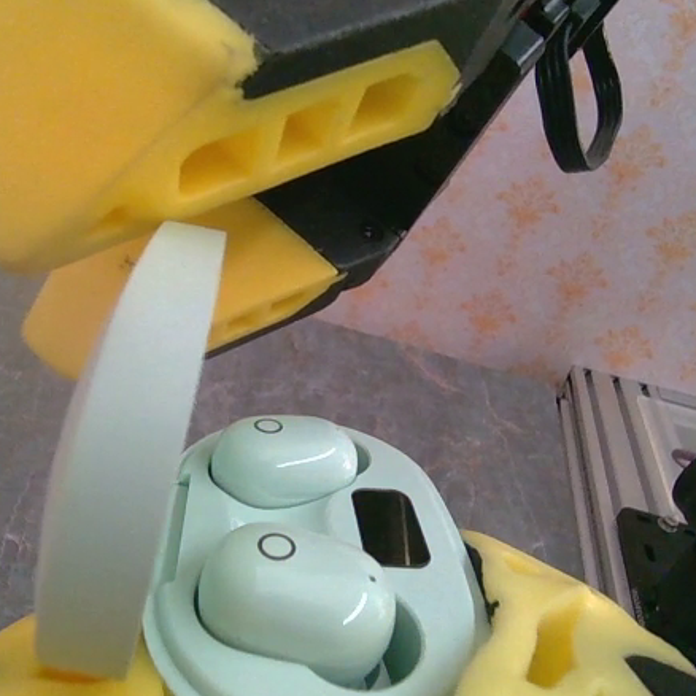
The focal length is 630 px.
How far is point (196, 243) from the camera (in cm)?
6.9
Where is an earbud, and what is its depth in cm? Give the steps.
Position in the image: (286, 591)
Endpoints: (204, 565), (391, 631)
Size in pixels = √((391 − 204)² + (631 − 565)²) = 198 px
Physical size ≈ 2.0 cm
Distance = focal length × physical size ÷ size in pixels = 630 × 2.0 ÷ 198 = 6.4 cm
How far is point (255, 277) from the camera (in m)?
0.130
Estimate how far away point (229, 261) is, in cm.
12.9
